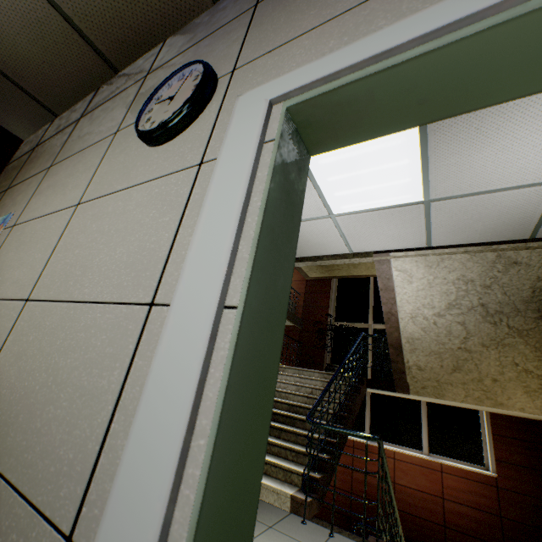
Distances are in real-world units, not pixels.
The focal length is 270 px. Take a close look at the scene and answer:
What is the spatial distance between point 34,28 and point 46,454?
106 inches

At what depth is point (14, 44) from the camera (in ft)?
6.63

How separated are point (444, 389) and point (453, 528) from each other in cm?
367

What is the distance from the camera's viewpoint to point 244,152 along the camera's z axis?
0.77 meters

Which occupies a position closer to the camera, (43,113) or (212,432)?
(212,432)

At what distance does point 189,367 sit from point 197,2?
209cm

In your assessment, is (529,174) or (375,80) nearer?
(375,80)

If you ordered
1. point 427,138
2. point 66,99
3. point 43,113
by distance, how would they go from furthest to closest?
point 43,113 > point 66,99 > point 427,138

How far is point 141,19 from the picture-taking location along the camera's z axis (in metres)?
1.73

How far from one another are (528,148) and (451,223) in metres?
1.06

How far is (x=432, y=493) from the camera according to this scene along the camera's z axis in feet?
20.3

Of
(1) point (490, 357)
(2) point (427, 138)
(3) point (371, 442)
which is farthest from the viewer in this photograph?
(3) point (371, 442)

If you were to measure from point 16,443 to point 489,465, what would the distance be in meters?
8.54

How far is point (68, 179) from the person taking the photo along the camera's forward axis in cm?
158

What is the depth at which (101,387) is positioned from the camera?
26.9 inches

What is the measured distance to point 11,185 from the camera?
91.5 inches

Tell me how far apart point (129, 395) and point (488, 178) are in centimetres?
307

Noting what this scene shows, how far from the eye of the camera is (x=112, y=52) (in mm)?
1951

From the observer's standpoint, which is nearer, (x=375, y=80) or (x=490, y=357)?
(x=375, y=80)

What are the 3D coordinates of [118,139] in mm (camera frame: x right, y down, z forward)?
(-802, -695, 1430)

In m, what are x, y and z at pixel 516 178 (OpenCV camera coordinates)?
(2.13, -0.81, 2.35)

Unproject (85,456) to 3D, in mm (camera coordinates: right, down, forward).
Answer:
(-419, 419, 611)

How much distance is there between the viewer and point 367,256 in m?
3.94
